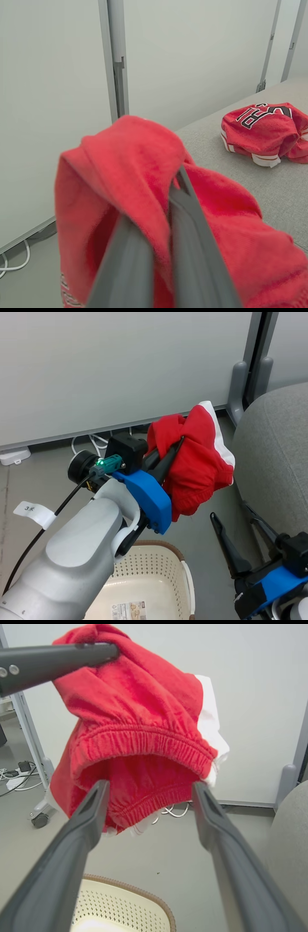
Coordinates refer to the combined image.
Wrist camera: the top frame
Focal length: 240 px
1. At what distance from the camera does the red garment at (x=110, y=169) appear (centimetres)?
Approximately 7.7cm
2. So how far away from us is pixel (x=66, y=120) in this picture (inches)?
Approximately 25.6in
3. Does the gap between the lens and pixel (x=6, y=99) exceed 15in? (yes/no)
Yes
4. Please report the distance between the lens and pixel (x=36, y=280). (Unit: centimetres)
Approximately 66.4cm
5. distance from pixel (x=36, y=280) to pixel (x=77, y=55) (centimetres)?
Approximately 60.8cm
